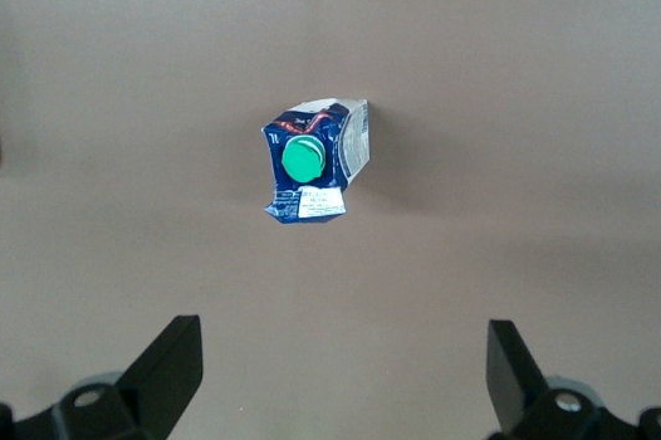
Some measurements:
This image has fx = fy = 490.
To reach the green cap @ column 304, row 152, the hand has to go left.
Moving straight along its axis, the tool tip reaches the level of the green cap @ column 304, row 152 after 8 inches.
